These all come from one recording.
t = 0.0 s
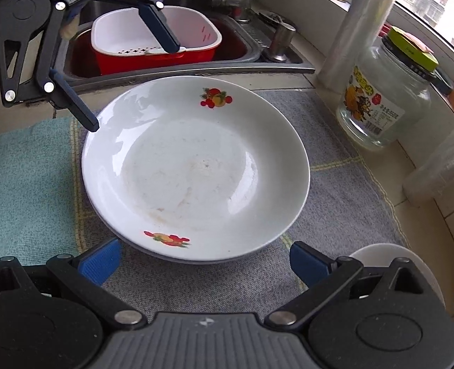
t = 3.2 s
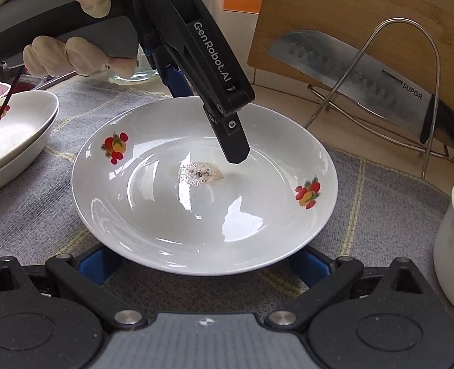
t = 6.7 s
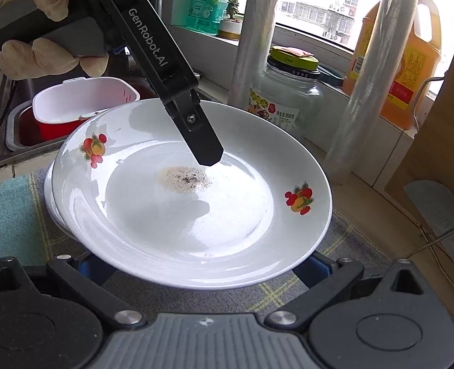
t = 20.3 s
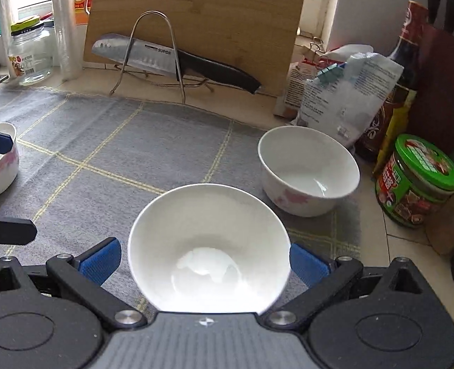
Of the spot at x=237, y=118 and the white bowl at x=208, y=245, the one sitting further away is the spot at x=237, y=118.
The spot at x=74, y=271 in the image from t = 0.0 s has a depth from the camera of 2.9 inches.
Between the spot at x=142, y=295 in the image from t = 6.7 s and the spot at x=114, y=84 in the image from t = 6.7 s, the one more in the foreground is the spot at x=142, y=295 in the image from t = 6.7 s.
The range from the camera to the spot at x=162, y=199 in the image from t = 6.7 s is 6.1 inches.
